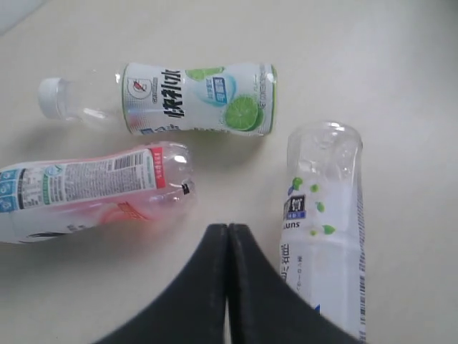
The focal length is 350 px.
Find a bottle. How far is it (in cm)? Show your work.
Pixel: (50, 198)
Edges: (89, 159), (98, 224)
Apparent size = √((98 − 89)² + (224 − 159)²) = 66 px
Actual size ≈ 5.3 cm
Depth = focal length × actual size ÷ apparent size = 350 × 5.3 ÷ 66 = 28.1 cm
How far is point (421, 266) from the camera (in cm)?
30.3
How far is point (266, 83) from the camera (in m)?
0.31
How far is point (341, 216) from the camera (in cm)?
25.9
